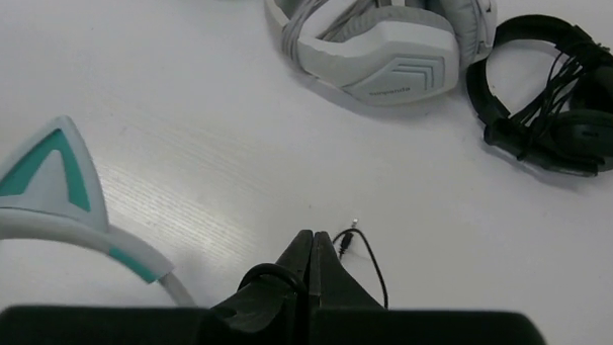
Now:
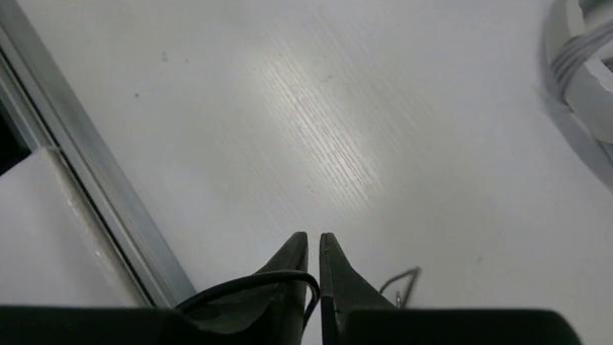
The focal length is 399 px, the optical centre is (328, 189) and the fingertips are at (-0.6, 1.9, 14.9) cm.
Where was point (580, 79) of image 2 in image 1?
[302, 51]
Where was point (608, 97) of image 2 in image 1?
[323, 54]
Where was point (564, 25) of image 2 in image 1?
[276, 22]
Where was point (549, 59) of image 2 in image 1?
[280, 47]
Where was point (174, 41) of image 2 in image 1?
out of view
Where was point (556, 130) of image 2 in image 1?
[315, 94]
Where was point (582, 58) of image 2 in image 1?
[295, 37]
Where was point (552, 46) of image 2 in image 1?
[277, 38]
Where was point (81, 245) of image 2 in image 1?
out of view
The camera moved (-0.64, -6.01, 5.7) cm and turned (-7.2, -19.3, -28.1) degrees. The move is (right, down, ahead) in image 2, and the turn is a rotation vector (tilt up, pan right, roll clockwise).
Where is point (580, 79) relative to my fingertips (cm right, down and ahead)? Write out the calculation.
In image 1: (302, 51)
Lens distortion: small
Corrected for the turn = (302, 51) rotated by (7.2, 19.3, 28.1) degrees = (528, 22)
Disparity in y = 22 - 79 = -57 px
Pixels from centre = 22 - 189 = -167 px
Depth = (focal length * move down - pixels from centre * move ahead) / disparity = (399 * (-6.01) - (-167) * 5.7) / (-57) = (-2397.99 - (-951.9)) / (-57) = -1446.09 / (-57) = 25.4 cm
Right of the camera ~ 16.3 cm
Down from the camera ~ -7.1 cm
Offset = (right, down, depth) - fingertips = (16.3, -7.1, 25.4) - (-0.6, 1.9, 14.9) = (16.9, -9.0, 10.5) cm
Would the fingertips close on that exact spot? no
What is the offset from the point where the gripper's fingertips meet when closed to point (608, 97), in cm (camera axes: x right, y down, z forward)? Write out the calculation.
In image 1: (323, 54)
Lens distortion: small
Corrected for the turn = (323, 54) rotated by (7.2, 19.3, 28.1) degrees = (549, 34)
Disparity in y = 34 - 97 = -63 px
Pixels from centre = 34 - 189 = -155 px
Depth = (focal length * move down - pixels from centre * move ahead) / disparity = (399 * (-6.01) - (-155) * 5.7) / (-63) = (-2397.99 - (-883.5)) / (-63) = -1514.49 / (-63) = 24.0 cm
Right of the camera ~ 17.1 cm
Down from the camera ~ -5.6 cm
Offset = (right, down, depth) - fingertips = (17.1, -5.6, 24.0) - (-0.6, 1.9, 14.9) = (17.7, -7.5, 9.1) cm
Would the fingertips close on that exact spot? no
